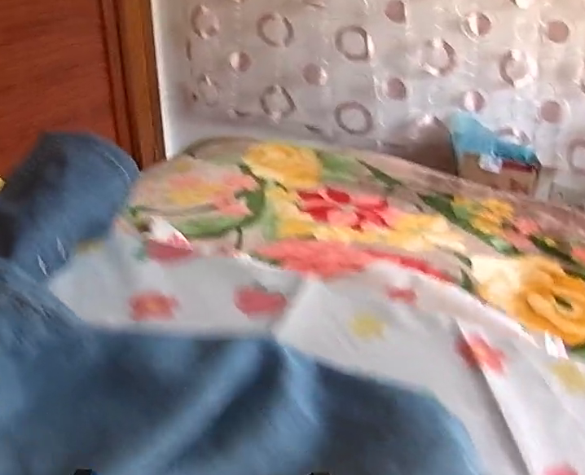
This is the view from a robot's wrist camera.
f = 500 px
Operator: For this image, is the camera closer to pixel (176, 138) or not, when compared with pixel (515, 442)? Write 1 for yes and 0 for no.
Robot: 0
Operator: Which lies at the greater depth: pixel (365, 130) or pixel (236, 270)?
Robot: pixel (365, 130)
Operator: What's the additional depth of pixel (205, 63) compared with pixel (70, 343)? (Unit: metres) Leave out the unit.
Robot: 1.89
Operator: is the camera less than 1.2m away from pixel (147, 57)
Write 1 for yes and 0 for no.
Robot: 0
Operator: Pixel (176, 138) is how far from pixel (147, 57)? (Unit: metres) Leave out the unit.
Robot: 0.43
